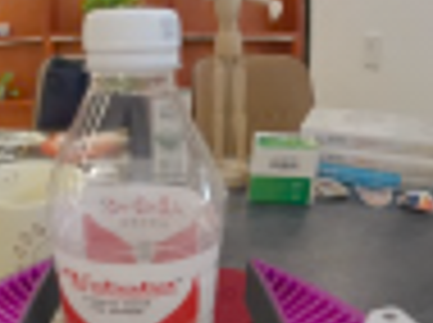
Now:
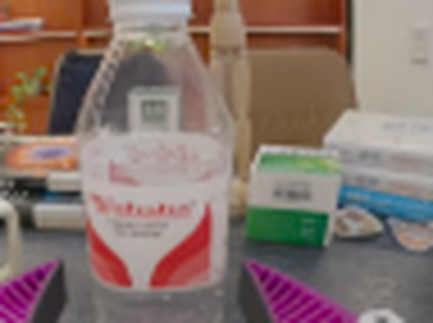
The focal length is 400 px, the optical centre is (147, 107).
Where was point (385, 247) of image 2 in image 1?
[353, 204]
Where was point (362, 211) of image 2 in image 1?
[332, 181]
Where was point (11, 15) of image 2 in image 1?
out of view
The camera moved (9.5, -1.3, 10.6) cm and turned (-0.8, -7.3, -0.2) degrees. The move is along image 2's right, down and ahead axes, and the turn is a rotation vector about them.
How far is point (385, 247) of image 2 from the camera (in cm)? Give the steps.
Same point in image 1: (353, 204)
Lens distortion: too large to triangulate
Estimated depth ~ 31.4 cm
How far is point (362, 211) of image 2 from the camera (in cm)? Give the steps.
Same point in image 1: (332, 181)
Lens distortion: too large to triangulate
Estimated depth ~ 38.1 cm
